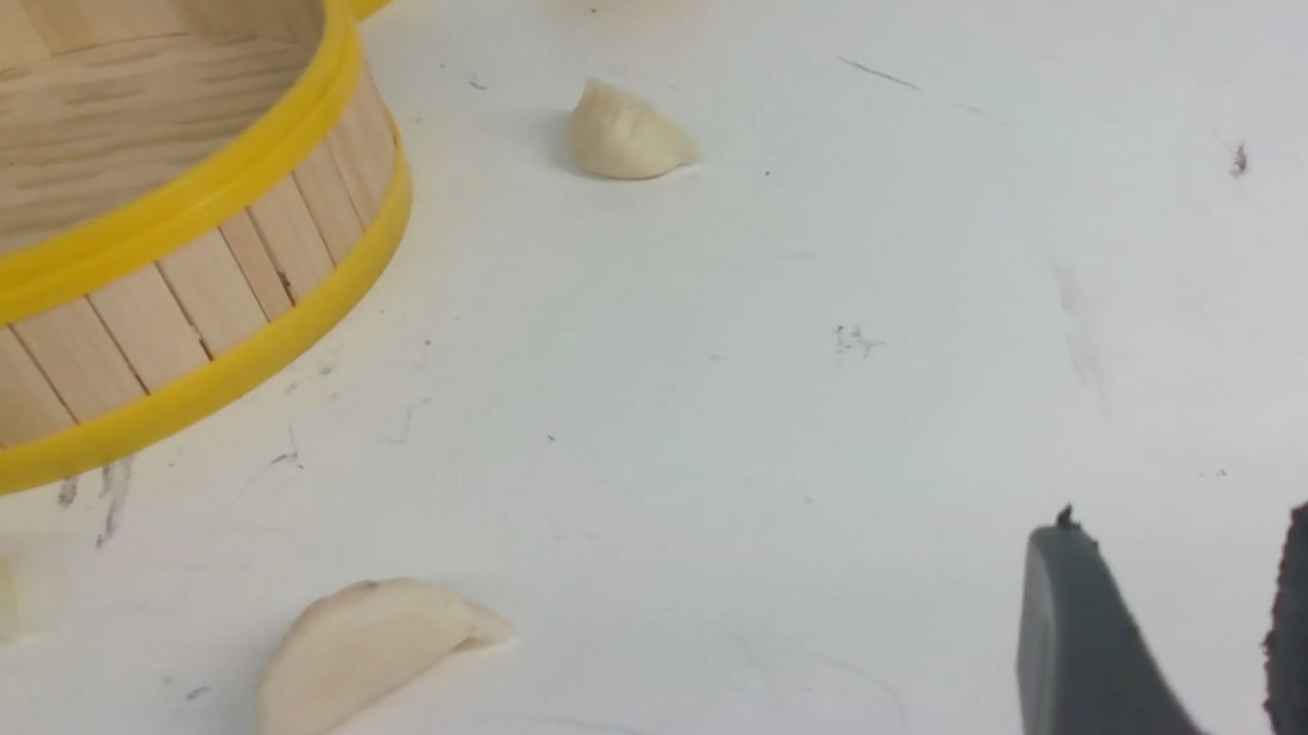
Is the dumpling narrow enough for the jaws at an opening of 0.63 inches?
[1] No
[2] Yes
[1] No
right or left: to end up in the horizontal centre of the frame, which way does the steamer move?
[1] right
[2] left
[1] right
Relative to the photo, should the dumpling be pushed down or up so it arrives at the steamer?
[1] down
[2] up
[1] down
